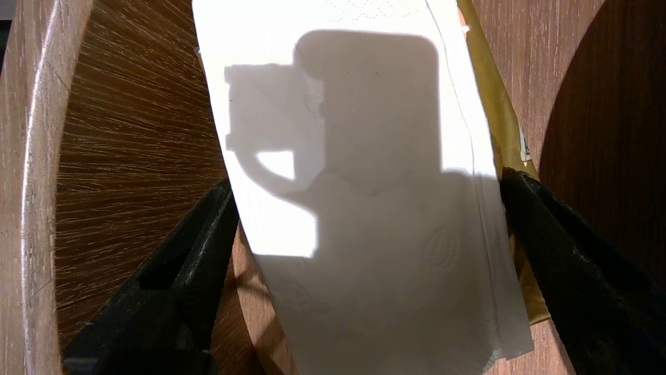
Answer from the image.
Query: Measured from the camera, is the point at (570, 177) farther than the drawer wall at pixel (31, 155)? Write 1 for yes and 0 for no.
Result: 1
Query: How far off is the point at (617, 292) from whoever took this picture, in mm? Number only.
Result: 65
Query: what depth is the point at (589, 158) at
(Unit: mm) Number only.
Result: 146
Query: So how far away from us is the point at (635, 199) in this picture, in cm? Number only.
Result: 14.4
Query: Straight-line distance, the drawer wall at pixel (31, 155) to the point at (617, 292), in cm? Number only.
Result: 14.2
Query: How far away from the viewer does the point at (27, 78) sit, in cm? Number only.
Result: 8.7
